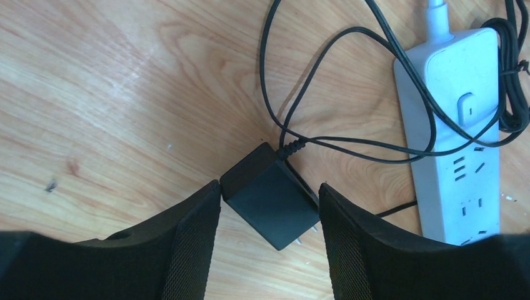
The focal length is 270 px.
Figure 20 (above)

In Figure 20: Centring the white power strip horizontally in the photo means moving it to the left.
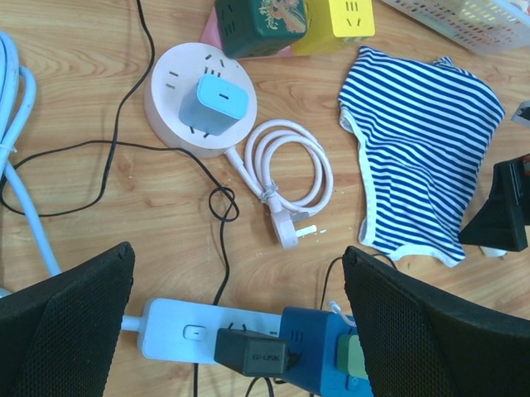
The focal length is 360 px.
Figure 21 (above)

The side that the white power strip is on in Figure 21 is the left.
